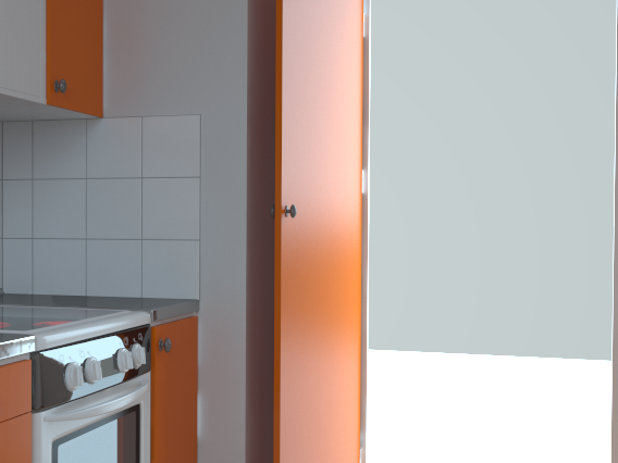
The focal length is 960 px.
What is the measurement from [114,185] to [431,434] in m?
7.85

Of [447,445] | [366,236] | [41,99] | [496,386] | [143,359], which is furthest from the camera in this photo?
[496,386]

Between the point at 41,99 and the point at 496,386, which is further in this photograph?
the point at 496,386

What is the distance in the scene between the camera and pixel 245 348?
282 cm

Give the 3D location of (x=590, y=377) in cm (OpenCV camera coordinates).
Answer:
(400, 210, 1427)

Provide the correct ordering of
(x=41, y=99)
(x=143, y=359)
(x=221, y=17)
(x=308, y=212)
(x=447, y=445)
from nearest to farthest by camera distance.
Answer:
(x=143, y=359) < (x=41, y=99) < (x=221, y=17) < (x=308, y=212) < (x=447, y=445)

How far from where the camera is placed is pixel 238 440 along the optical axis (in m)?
2.82

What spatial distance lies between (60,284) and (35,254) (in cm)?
13

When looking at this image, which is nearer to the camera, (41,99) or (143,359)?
(143,359)

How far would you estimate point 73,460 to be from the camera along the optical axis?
2.06 meters

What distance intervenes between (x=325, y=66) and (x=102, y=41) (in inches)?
28.8

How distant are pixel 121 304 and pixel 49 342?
67cm

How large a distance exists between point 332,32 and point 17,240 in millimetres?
1238

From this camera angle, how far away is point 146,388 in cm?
235

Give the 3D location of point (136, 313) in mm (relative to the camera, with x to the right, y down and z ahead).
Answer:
(-438, 209, 2421)

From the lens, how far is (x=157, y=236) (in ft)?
9.43

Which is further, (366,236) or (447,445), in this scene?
(447,445)

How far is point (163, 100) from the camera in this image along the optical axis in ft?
9.42

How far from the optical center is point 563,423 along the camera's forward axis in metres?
10.9

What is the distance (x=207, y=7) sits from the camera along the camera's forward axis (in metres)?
2.84

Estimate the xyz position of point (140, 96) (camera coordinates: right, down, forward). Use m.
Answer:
(-0.51, -0.41, 2.89)

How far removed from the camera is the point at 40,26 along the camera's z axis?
2.55m

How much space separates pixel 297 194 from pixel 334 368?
0.71 metres
